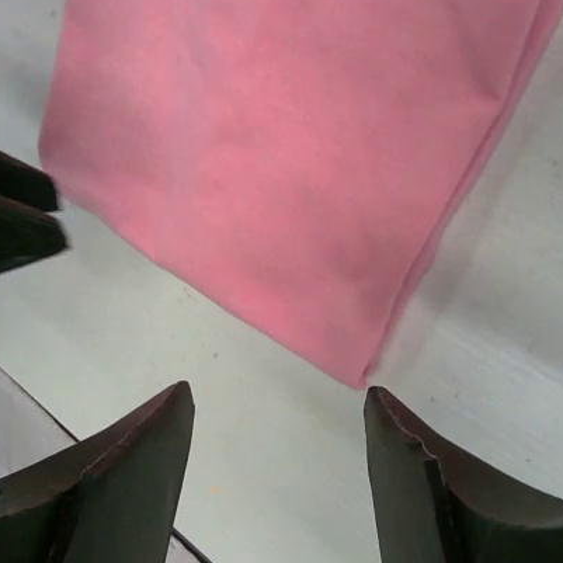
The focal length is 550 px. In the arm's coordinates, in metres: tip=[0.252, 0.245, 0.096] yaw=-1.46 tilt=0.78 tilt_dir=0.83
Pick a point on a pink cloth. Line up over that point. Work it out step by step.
Pink cloth: pixel (282, 145)
Where the gripper would land: (383, 332)
Offset right in the picture ≈ -0.046 m
Offset up in the picture ≈ 0.065 m
Picture right, in the arm's axes = (cos(yaw), sin(yaw)) = (cos(-1.46), sin(-1.46)) = (0.111, -0.994)
Picture up, in the arm's axes = (-sin(yaw), cos(yaw)) = (0.994, 0.111)
Move = offset right × picture right + offset up × picture up = -0.046 × (0.111, -0.994) + 0.065 × (0.994, 0.111) = (0.060, 0.053) m
Goal = tip + move = (0.252, 0.245) + (0.060, 0.053) = (0.312, 0.298) m
Distance to move = √(0.060² + 0.053²) = 0.080 m
Lined up before the move (within 0.02 m)? 0.080 ≥ 0.02, so no
